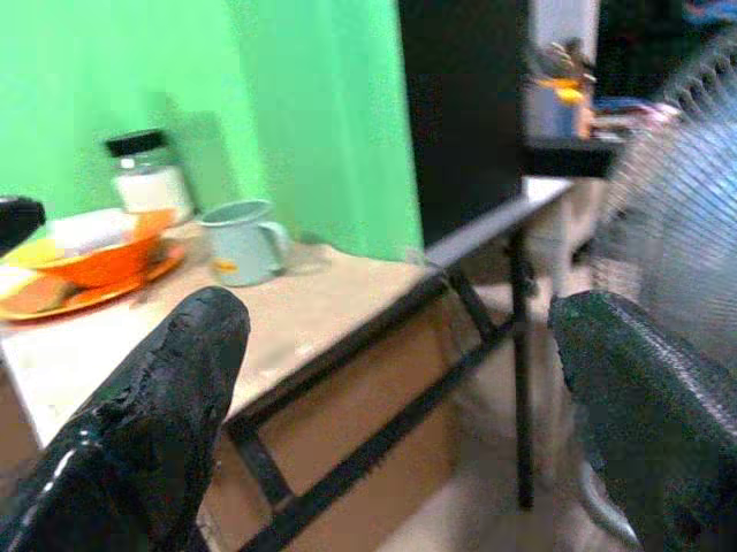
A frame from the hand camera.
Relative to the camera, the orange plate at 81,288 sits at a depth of 593 mm.
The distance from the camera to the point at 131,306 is 533 mm.
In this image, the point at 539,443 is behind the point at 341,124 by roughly 459 mm.
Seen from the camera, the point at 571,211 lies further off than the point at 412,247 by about 315 mm.
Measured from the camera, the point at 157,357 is 71 mm away.
